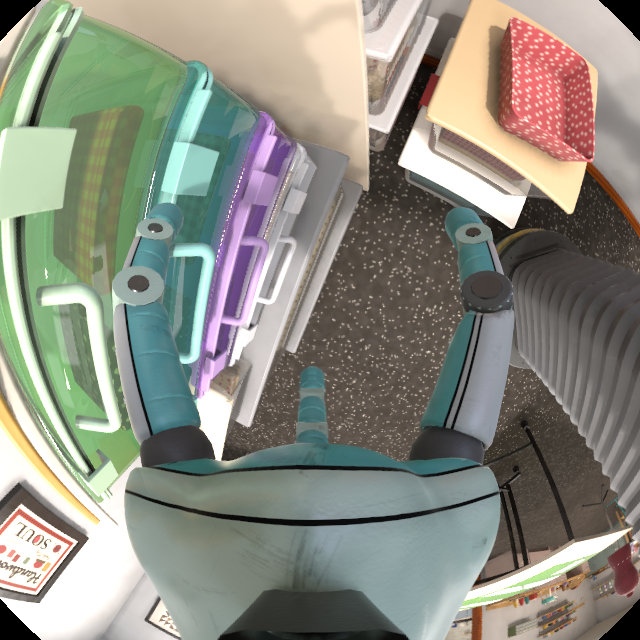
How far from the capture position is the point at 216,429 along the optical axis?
422mm

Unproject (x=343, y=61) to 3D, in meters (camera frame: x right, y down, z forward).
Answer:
(0.031, -0.345, 0.215)

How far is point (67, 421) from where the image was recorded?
0.331 ft

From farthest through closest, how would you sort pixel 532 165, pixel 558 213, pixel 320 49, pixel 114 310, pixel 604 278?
pixel 558 213 > pixel 604 278 > pixel 532 165 > pixel 320 49 > pixel 114 310

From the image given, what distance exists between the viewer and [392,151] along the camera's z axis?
0.850 metres

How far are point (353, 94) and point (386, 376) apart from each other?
3.802 feet

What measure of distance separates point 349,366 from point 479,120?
1.128m

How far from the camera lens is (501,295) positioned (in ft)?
0.203

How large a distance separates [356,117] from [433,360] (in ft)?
3.489

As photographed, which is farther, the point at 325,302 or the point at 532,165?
the point at 325,302

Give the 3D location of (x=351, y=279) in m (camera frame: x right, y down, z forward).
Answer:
(0.136, -0.175, 1.089)

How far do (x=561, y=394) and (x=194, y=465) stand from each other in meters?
0.826

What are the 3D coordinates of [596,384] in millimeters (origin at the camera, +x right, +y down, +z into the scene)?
(581, 135, 296)

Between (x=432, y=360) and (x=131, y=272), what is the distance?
1242 mm

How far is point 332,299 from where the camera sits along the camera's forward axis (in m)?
1.142

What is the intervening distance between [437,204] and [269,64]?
844 millimetres

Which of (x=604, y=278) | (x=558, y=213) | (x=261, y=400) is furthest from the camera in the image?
(x=261, y=400)

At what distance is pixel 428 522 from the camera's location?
24mm

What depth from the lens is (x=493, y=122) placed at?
11.06 inches

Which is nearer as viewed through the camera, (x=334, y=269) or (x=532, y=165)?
(x=532, y=165)

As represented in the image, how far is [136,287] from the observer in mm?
62

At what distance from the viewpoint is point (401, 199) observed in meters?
0.918

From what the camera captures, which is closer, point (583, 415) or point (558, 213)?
point (583, 415)
